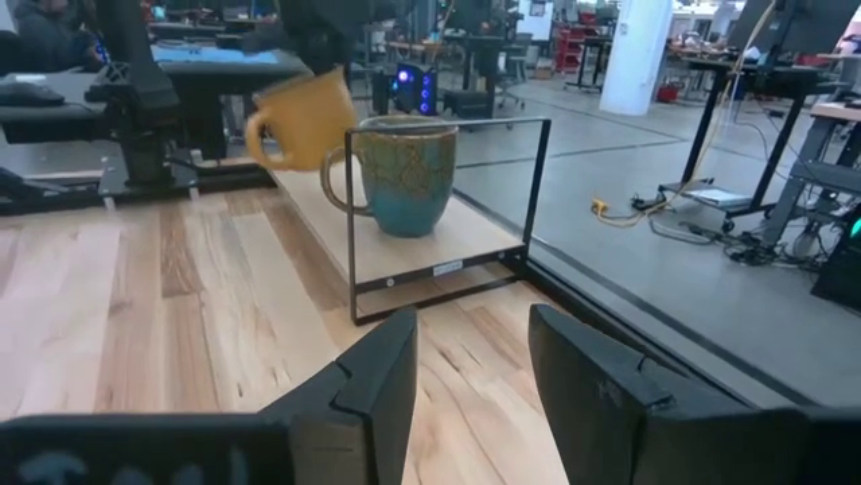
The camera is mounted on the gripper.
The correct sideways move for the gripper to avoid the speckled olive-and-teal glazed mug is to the right.
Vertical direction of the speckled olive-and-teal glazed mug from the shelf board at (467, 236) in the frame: up
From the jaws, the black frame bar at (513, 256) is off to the right as seen in the photo.
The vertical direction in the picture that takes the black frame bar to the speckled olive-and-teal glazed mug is up.
